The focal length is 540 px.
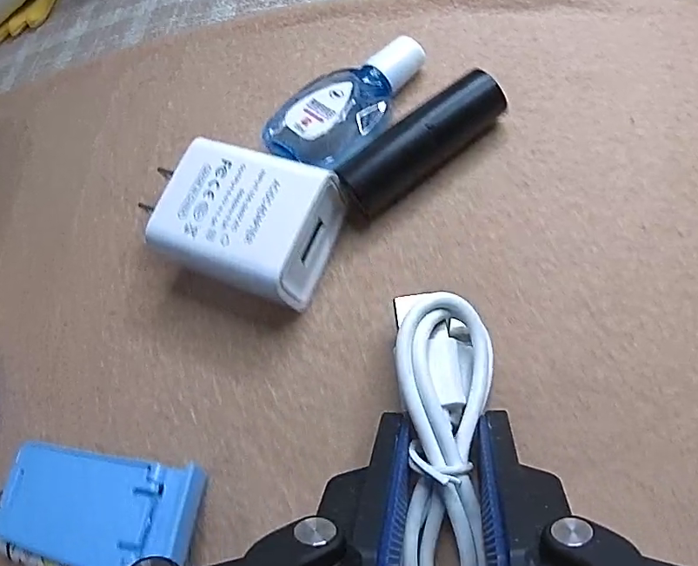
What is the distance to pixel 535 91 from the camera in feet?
0.499

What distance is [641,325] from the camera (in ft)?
0.398

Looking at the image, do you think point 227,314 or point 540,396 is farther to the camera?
point 227,314

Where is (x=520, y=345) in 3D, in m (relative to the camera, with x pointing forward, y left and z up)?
(0.129, -0.042, -0.016)

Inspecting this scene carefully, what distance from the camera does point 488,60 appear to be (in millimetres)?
161

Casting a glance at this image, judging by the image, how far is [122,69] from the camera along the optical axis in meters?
0.208

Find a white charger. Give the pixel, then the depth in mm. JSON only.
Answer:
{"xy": [244, 235], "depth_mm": 133}

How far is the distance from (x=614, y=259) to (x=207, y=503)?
0.129m

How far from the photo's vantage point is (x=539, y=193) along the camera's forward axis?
0.141 metres

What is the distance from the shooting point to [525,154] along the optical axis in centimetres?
14.6

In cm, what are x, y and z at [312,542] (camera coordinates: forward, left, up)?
(7.5, 0.7, -3.9)

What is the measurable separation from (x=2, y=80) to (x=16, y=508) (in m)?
0.236

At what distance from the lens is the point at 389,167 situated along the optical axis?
14.0cm

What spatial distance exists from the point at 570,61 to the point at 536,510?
139 mm

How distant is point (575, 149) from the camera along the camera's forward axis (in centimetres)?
14.2

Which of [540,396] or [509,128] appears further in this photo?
[509,128]

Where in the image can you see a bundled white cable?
(444,365)

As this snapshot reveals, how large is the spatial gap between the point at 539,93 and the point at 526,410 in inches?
3.78

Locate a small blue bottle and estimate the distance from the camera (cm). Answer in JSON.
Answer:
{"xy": [327, 114], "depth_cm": 14.7}

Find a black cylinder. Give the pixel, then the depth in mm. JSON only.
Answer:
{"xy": [427, 140], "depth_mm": 140}

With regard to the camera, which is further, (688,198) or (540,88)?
(540,88)

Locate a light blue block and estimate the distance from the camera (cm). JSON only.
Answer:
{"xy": [96, 513], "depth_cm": 13.1}
